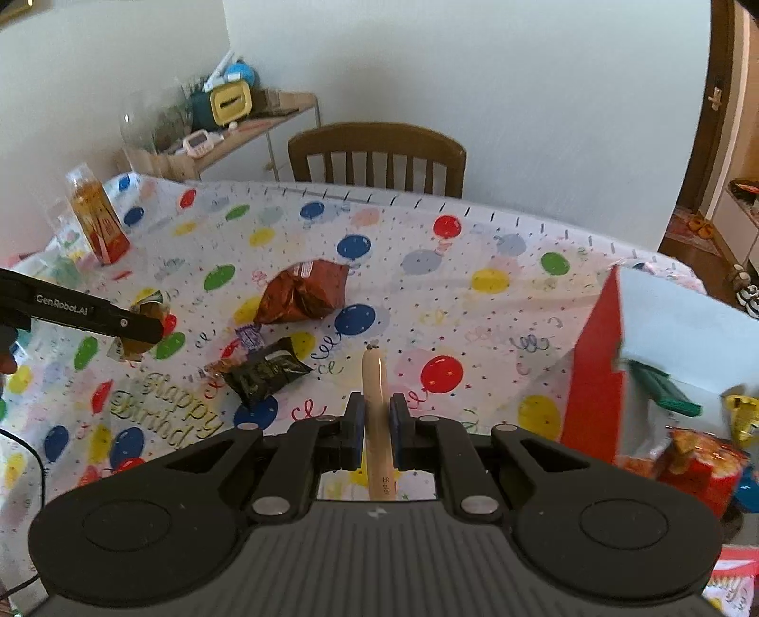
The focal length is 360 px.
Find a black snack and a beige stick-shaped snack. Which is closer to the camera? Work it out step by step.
Black snack: at (273, 367), depth ≈ 29.7 cm
Beige stick-shaped snack: at (378, 442), depth ≈ 12.5 cm
Comparison: 12.5 < 29.7
Closer to the camera: beige stick-shaped snack
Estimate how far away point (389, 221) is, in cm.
49.0
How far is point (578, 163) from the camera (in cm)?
91.4
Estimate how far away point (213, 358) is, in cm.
33.8
